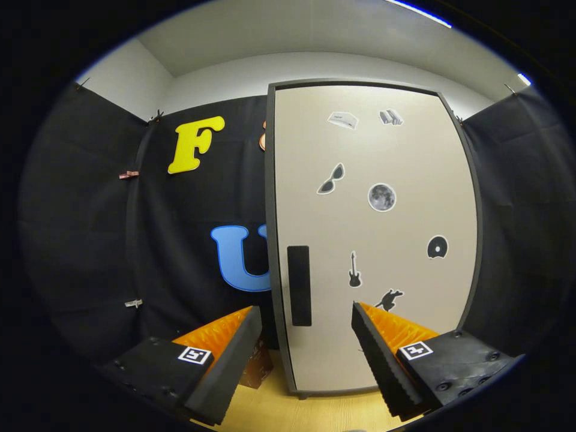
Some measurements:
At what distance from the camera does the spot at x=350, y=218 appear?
286 mm.

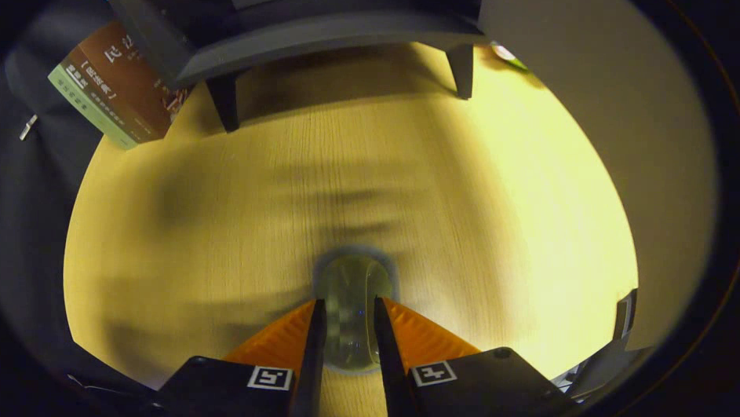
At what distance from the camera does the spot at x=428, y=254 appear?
205 mm.

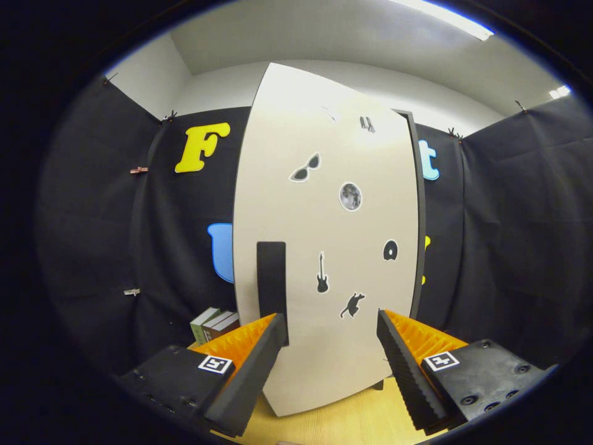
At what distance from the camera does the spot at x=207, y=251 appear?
817 mm.

